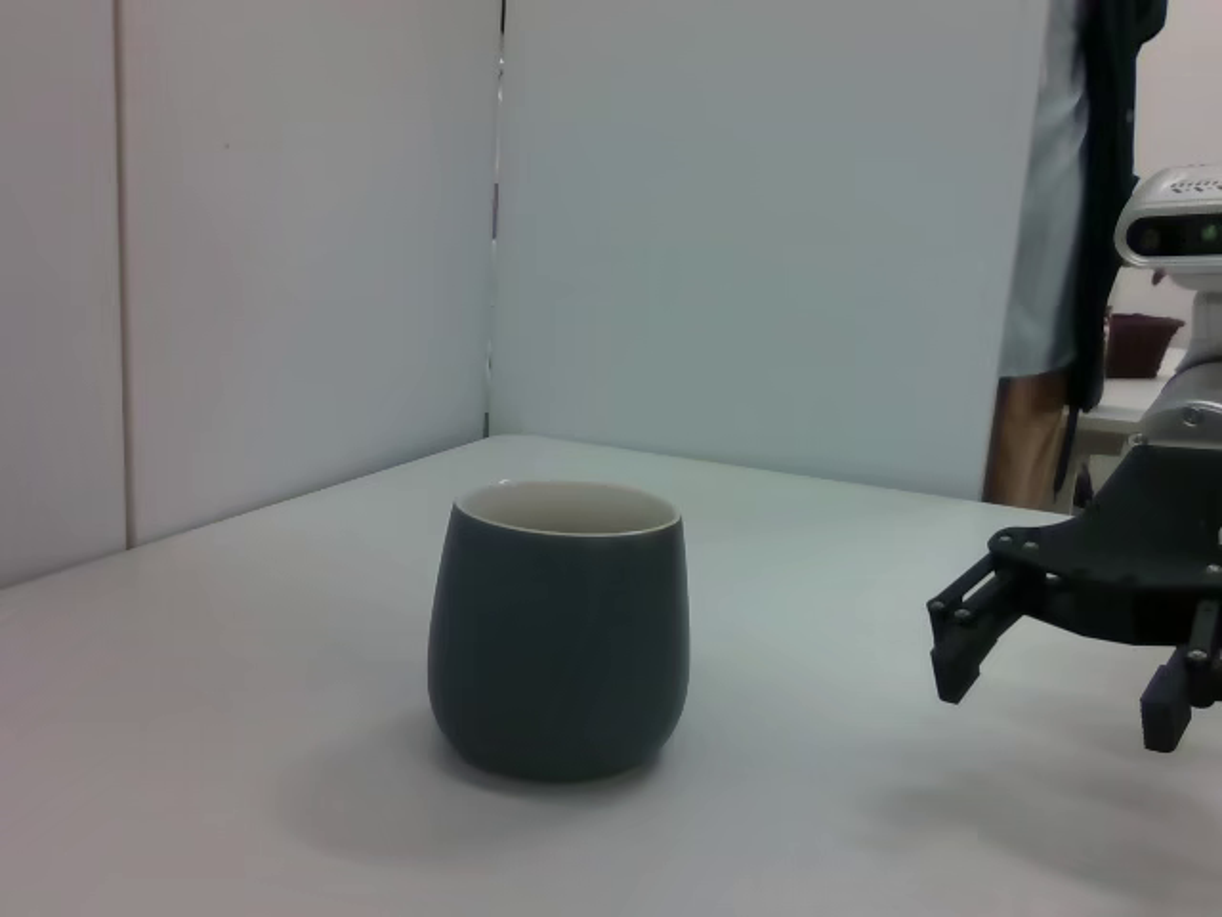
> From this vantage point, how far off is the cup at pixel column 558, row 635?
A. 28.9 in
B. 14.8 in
B
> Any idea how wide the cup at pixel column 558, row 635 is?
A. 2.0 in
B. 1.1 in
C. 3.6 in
C
